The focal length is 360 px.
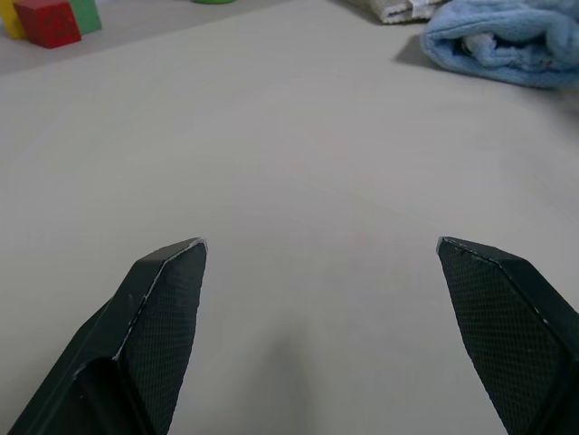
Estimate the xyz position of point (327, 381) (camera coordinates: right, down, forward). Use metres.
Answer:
(0.014, 0.057, 0.125)

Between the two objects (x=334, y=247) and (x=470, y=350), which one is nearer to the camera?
(x=470, y=350)

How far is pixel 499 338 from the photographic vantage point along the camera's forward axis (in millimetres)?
73

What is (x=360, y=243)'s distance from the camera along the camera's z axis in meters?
0.173

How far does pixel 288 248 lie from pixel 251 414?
7.4 cm

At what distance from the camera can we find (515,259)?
2.96 inches

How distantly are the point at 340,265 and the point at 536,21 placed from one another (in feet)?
1.021

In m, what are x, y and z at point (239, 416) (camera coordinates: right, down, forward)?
(-0.016, 0.062, 0.113)

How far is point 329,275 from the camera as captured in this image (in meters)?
0.159

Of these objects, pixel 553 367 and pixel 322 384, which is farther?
pixel 322 384

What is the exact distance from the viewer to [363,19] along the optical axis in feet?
1.616

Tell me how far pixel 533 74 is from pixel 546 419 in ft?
1.197

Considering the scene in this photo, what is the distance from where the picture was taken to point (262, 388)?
12.2cm

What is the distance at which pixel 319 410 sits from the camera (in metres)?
0.118

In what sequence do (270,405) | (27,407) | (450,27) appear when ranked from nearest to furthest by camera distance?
(27,407) → (270,405) → (450,27)

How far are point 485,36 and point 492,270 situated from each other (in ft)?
1.124

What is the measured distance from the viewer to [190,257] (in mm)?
89

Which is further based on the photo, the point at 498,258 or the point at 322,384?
the point at 322,384

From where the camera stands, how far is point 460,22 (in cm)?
33.2

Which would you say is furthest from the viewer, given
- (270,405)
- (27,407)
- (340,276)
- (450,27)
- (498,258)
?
(450,27)

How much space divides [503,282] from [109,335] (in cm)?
7.4

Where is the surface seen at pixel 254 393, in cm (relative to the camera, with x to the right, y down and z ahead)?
(-1.1, 5.8, 12.0)
